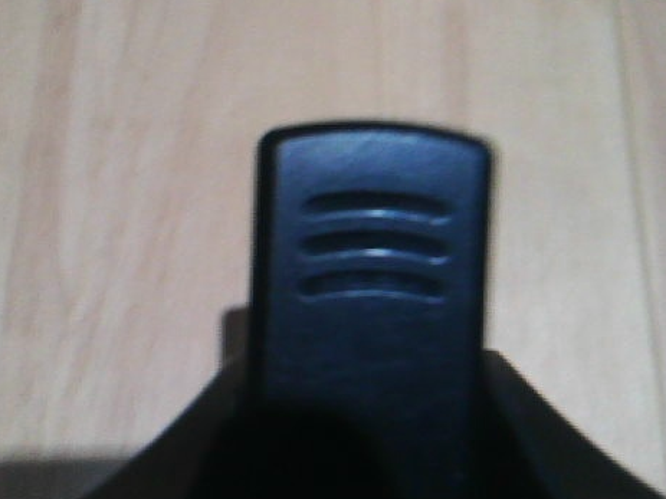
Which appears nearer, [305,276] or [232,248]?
[305,276]

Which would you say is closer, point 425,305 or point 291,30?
point 425,305

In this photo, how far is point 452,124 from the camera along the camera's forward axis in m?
0.199

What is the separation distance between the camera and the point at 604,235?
189 millimetres

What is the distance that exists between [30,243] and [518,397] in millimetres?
134

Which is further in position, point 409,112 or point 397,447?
point 409,112

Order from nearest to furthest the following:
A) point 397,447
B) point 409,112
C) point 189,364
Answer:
point 397,447 → point 189,364 → point 409,112

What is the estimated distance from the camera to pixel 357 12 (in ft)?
0.694

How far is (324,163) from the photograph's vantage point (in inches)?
3.56

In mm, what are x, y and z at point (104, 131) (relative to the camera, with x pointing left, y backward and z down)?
(62, -195, -32)

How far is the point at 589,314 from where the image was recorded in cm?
18.1

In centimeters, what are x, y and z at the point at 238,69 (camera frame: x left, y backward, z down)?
(2.7, -20.3, -5.1)

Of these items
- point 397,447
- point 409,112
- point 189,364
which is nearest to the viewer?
point 397,447

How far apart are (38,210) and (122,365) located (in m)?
0.048

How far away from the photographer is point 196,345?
175 mm

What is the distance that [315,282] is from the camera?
8.9 centimetres

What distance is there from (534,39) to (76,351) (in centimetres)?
15.4

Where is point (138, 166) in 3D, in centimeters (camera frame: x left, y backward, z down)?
(5.2, -19.1, -2.2)

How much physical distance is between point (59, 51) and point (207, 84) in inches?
1.70

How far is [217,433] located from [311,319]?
19mm

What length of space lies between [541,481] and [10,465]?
0.130 meters

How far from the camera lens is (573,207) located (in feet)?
0.627

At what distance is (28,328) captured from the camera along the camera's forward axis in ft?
0.577
